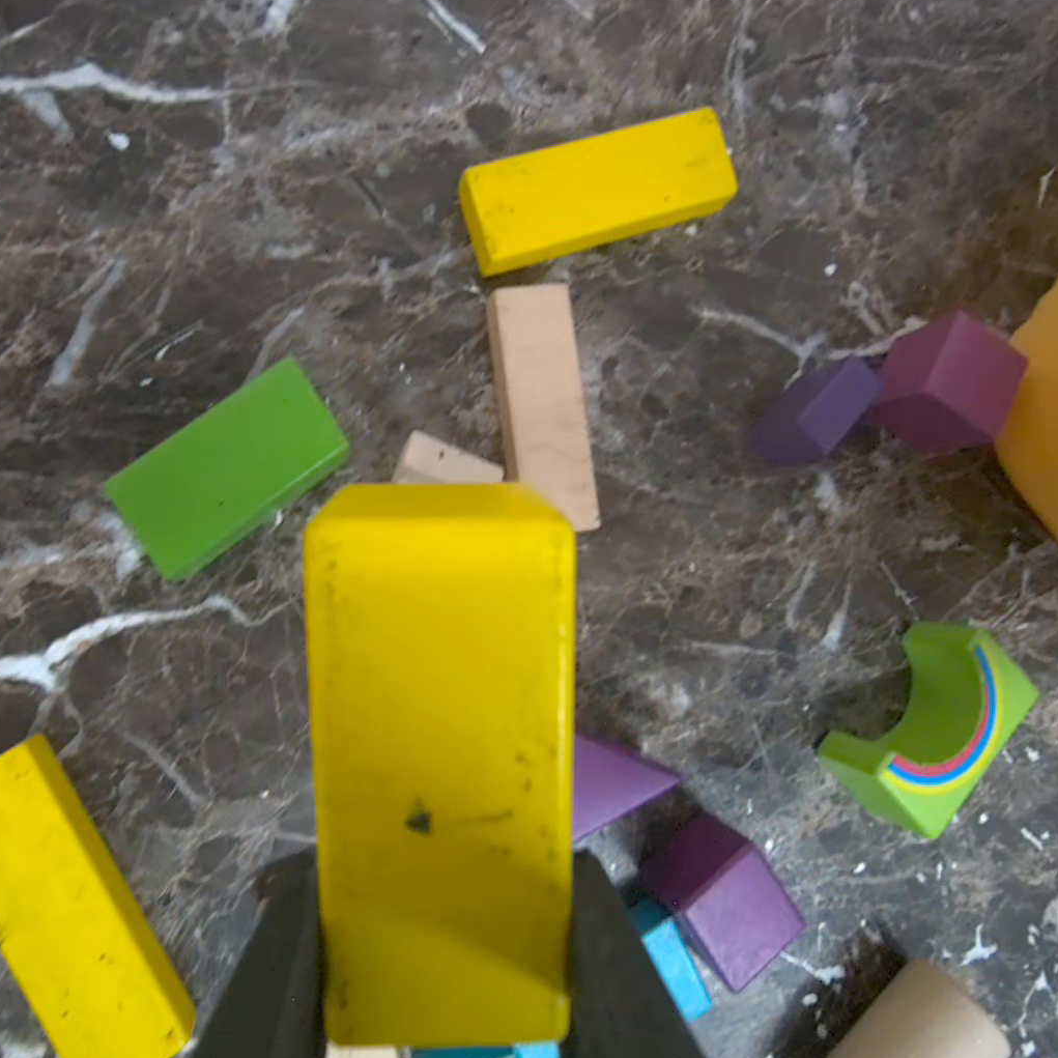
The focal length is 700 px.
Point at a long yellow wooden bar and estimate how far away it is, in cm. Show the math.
Position in the image: (440, 697)
Endpoints: (314, 768), (573, 764)
Apparent size = sqrt((573 - 314)^2 + (768 - 764)^2) = 259 px
Actual size: about 2.8 cm
Depth = focal length * actual size / apparent size = 700 * 2.8 / 259 = 7.6 cm
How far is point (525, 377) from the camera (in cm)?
21.9
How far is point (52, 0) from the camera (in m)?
0.221
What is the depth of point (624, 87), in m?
0.249
